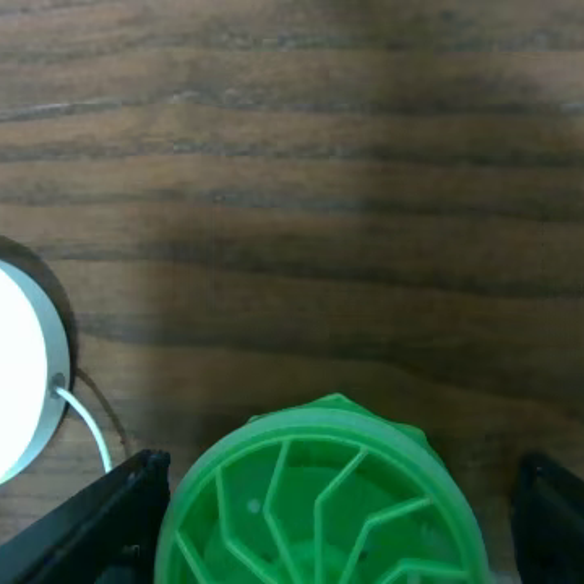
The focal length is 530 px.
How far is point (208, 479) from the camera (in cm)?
8.0
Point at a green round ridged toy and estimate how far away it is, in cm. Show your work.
Location: (320, 502)
Endpoints: (177, 489), (458, 489)
Size in the image = 458 − 177 = 281 px
True size ≈ 4.3 cm
Distance from the camera = focal length × true size ÷ size in the image = 530 × 4.3 ÷ 281 = 8.1 cm
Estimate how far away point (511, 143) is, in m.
0.100
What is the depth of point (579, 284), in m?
0.097
